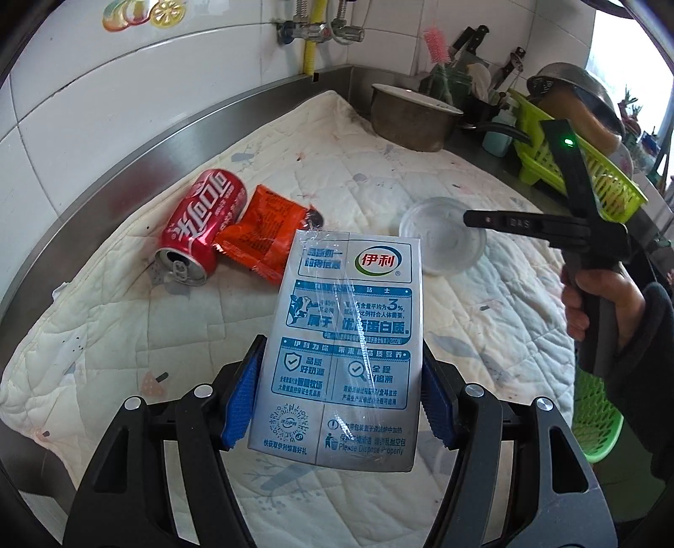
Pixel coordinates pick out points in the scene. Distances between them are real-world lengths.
distance from the spot at pixel (x=343, y=176) to the spot at pixel (x=538, y=234) is roughly 27.3 cm
The photo places the carton @ (x=343, y=337) at a depth of 10.1 cm.
The spot at pixel (x=538, y=234) has a depth from the camera of 14.7 cm.
The spot at pixel (x=431, y=257) is at a depth of 25.8 cm.
The distance between the camera and the spot at pixel (x=317, y=64) comes out to 39.7 cm.
When the spot at pixel (x=240, y=65) and the spot at pixel (x=359, y=275) are compared by camera distance, the farther is the spot at pixel (x=240, y=65).
Out of the spot at pixel (x=343, y=176) and the spot at pixel (x=365, y=284), closest to the camera is the spot at pixel (x=365, y=284).
